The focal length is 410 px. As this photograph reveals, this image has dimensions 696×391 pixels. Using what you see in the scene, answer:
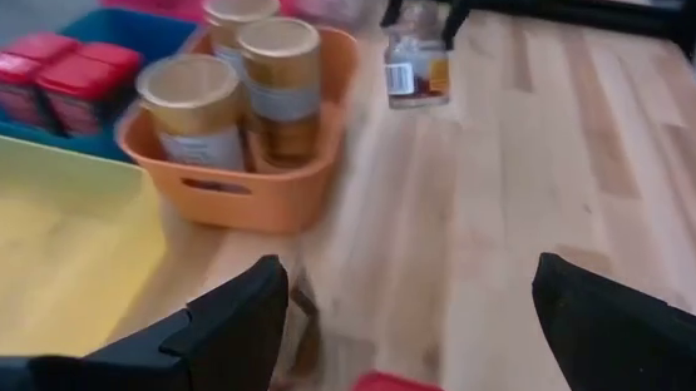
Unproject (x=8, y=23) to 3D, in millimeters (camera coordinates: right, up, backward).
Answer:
(-1743, 885, -2204)

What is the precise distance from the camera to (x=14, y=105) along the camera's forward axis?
0.333m

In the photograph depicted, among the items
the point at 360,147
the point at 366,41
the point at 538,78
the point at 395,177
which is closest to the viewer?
the point at 395,177

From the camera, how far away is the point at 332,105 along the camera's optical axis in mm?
436

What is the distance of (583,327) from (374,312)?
21.8 cm

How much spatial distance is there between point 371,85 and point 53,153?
0.314 metres

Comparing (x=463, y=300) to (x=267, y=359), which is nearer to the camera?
(x=267, y=359)

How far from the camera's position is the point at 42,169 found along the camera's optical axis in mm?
308

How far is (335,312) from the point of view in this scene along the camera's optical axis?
28.7cm

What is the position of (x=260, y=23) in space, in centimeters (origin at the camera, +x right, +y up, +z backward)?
(-6.8, 13.4, -32.2)

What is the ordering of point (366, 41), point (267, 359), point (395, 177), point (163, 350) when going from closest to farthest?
1. point (163, 350)
2. point (267, 359)
3. point (395, 177)
4. point (366, 41)

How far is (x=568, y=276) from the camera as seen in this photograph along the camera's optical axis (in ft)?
0.281

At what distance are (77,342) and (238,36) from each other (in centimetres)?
22.8

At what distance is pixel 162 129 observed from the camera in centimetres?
27.0

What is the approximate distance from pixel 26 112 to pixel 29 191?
2.46 inches

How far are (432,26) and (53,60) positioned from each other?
29.8 cm

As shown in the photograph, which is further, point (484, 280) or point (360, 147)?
point (360, 147)

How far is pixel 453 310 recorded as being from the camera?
29.1 centimetres

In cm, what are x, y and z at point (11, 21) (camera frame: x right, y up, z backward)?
(-173.5, 89.8, -221.7)

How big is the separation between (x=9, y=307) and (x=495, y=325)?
333 millimetres

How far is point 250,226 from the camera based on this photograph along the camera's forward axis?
319 mm

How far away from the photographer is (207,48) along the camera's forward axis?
37.5 centimetres

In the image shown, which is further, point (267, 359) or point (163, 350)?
point (267, 359)
